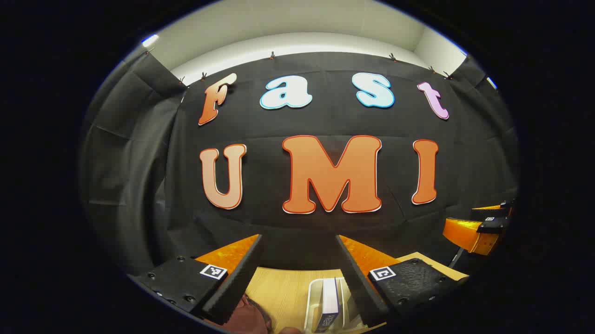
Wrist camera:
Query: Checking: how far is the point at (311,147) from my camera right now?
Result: Looks like 21.7 inches.
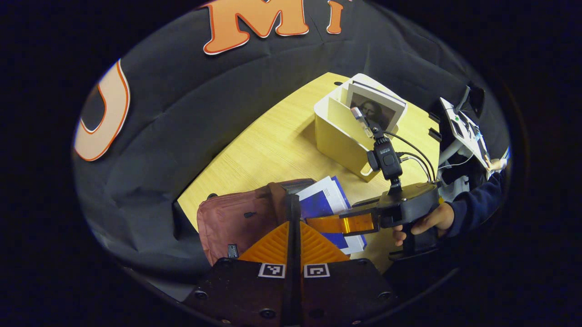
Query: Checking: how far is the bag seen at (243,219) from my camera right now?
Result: Looks like 14.9 inches.
